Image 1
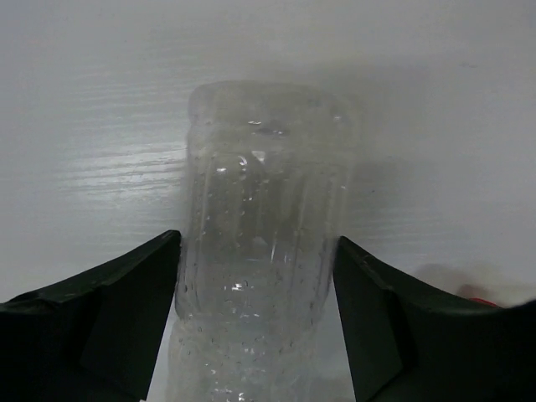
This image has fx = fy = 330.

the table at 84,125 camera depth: 157 millimeters
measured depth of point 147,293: 112 millimeters
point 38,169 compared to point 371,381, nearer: point 371,381
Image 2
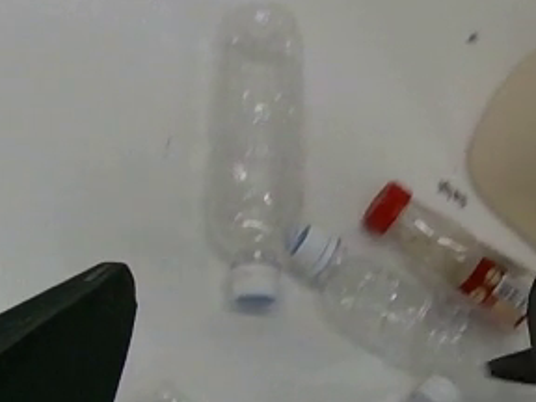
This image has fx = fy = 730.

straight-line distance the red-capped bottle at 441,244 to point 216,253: 163 millimeters
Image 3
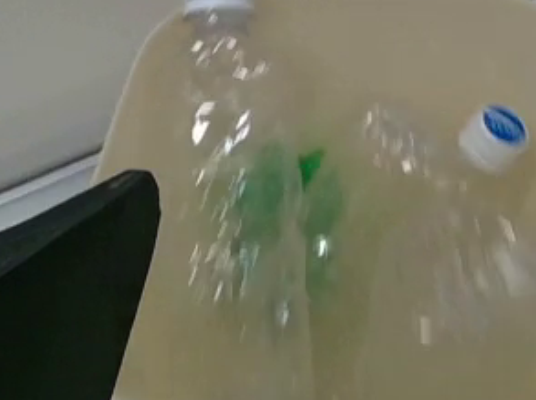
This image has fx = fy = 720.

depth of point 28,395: 108 millimeters
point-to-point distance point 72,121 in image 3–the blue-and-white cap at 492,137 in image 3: 397 millimeters
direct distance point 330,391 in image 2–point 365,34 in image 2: 302 millimeters
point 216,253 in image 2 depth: 507 millimeters
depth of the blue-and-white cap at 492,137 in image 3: 349 millimeters
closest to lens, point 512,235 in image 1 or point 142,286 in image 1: point 142,286 in image 1
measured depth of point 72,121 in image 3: 632 millimeters
